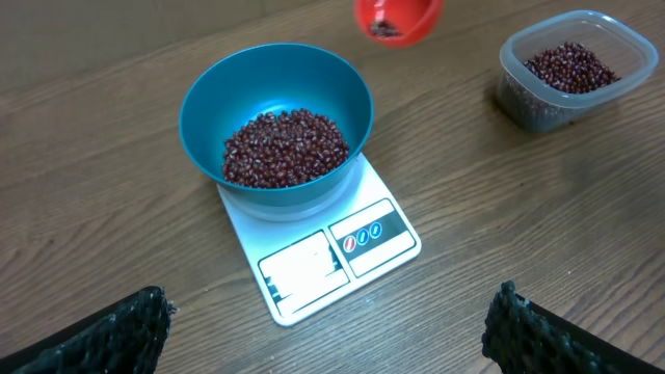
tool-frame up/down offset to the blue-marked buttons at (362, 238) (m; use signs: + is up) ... -0.112
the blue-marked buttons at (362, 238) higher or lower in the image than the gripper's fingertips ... higher
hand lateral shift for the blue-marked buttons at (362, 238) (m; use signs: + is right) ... +0.027
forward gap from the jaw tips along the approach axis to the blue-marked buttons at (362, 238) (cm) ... 19.6
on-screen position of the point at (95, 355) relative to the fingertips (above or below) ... below
